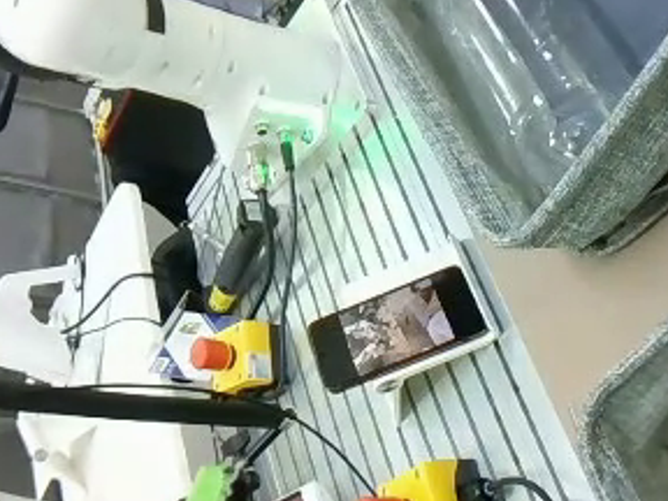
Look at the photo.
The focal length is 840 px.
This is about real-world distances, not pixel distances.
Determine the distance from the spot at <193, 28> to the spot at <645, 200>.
around 59.3 cm
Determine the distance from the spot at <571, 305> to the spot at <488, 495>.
around 26.5 cm
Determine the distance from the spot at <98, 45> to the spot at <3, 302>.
around 47.5 cm
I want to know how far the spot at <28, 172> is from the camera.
around 389.6 cm
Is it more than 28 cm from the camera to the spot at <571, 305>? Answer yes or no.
yes
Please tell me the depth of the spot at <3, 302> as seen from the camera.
around 111.4 cm
